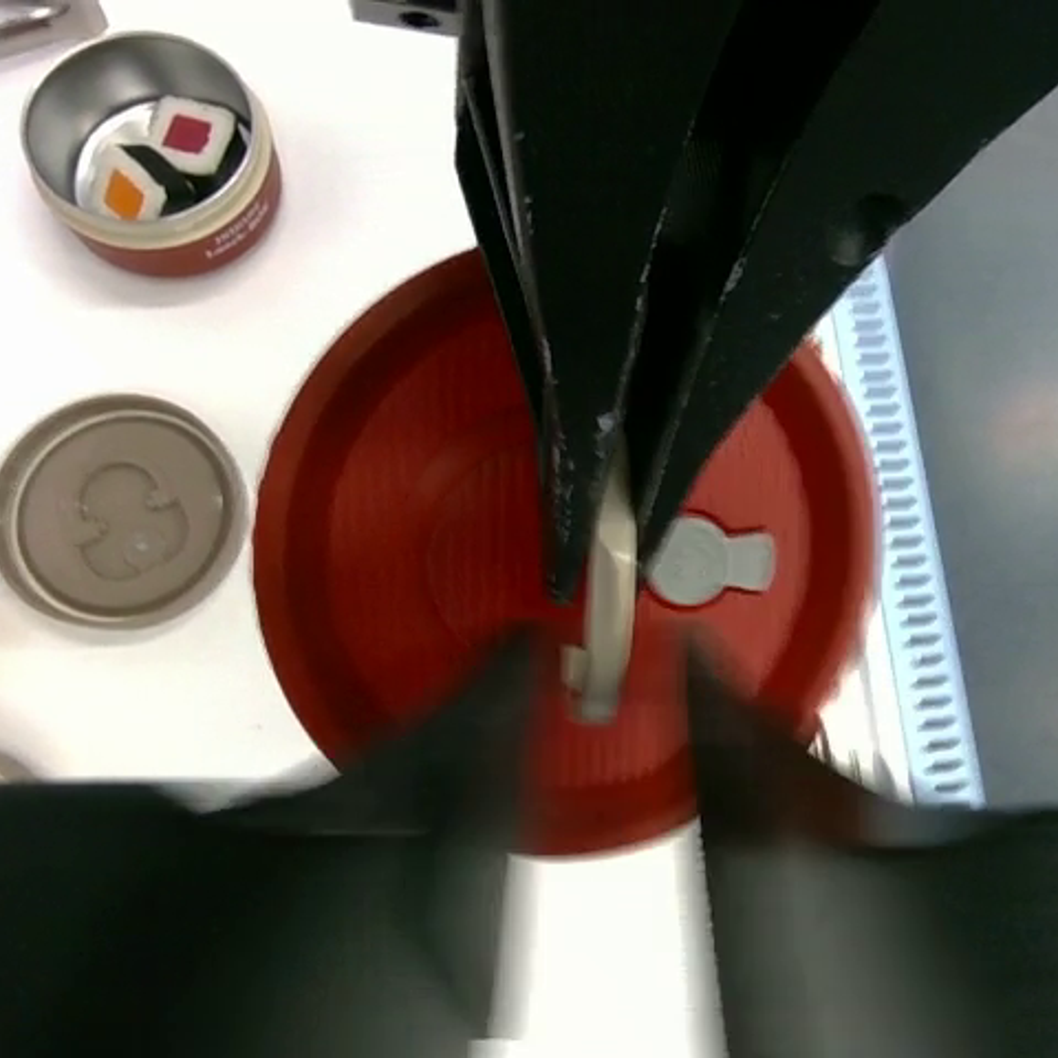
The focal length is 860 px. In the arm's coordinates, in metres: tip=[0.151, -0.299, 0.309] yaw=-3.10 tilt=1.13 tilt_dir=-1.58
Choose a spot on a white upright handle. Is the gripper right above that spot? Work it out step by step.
White upright handle: pixel (602, 629)
Where the gripper would land: (598, 641)
Gap right in the picture: about 0.000 m
Gap up in the picture: about 0.001 m
Picture right, in the arm's axes = (cos(yaw), sin(yaw)) = (cos(-3.10), sin(-3.10)) = (-0.999, -0.042)
Picture up, in the arm's axes = (-sin(yaw), cos(yaw)) = (0.042, -0.999)
Move = gap right * picture right + gap up * picture up = 0.000 * (-0.999, -0.042) + 0.001 * (0.042, -0.999) = (0.000, -0.001) m
New position = tip + move = (0.151, -0.299) + (0.000, -0.001) = (0.151, -0.300) m
Length of the move = sqrt(0.000^2 + (-0.001)^2) = 0.001 m
Lined up (within 0.02 m)? 0.001 < 0.02, so yes
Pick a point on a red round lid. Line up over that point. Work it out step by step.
Red round lid: pixel (384, 574)
Where the gripper would land: (598, 641)
Gap right in the picture: about -0.041 m
Gap up in the picture: about 0.017 m
Picture right, in the arm's axes = (cos(yaw), sin(yaw)) = (cos(-3.10), sin(-3.10)) = (-0.999, -0.042)
Picture up, in the arm's axes = (-sin(yaw), cos(yaw)) = (0.042, -0.999)
Move = gap right * picture right + gap up * picture up = -0.041 * (-0.999, -0.042) + 0.017 * (0.042, -0.999) = (0.042, -0.015) m
New position = tip + move = (0.151, -0.299) + (0.042, -0.015) = (0.193, -0.314) m
Length of the move = sqrt(0.042^2 + (-0.015)^2) = 0.045 m
Lined up to begin with (within 0.02 m)? 0.045 >= 0.02, so no
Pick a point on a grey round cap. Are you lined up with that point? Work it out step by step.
Grey round cap: pixel (120, 508)
Where the gripper would land: (598, 641)
Gap right in the picture: about -0.214 m
Gap up in the picture: about 0.100 m
Picture right, in the arm's axes = (cos(yaw), sin(yaw)) = (cos(-3.10), sin(-3.10)) = (-0.999, -0.042)
Picture up, in the arm's axes = (-sin(yaw), cos(yaw)) = (0.042, -0.999)
Move = gap right * picture right + gap up * picture up = -0.214 * (-0.999, -0.042) + 0.100 * (0.042, -0.999) = (0.218, -0.091) m
New position = tip + move = (0.151, -0.299) + (0.218, -0.091) = (0.369, -0.390) m
Length of the move = sqrt(0.218^2 + (-0.091)^2) = 0.236 m
Lined up (within 0.02 m)? 0.236 >= 0.02, so no
